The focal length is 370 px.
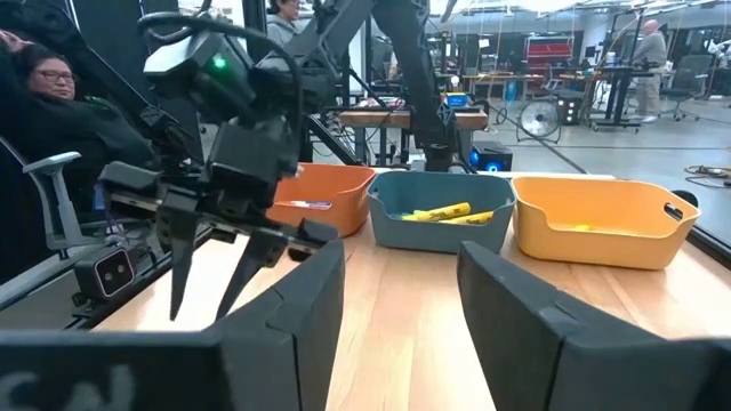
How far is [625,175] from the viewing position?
2.797 metres

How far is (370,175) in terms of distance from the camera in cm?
65.9

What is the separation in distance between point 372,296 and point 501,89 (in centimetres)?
374.6

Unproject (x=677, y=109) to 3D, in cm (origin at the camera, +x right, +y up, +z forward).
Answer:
(325.7, 102.9, 385.2)

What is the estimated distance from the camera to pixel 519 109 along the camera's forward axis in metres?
3.749

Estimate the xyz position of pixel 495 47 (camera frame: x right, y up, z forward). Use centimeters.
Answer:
(125.4, 157.2, 363.2)

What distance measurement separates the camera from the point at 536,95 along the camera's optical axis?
3.819 metres

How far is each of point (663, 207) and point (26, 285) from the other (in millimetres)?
830

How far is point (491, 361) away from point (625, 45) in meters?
4.687

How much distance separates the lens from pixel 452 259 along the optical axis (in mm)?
507

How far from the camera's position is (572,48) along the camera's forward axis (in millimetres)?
3693

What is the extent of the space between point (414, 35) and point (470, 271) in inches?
21.48

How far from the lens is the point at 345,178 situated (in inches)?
26.64

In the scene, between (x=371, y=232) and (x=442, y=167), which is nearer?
(x=371, y=232)

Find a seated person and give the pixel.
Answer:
(51, 97)

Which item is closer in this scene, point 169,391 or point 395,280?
point 169,391

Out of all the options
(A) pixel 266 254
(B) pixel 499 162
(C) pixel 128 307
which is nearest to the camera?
(A) pixel 266 254

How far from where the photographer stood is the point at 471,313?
96 mm
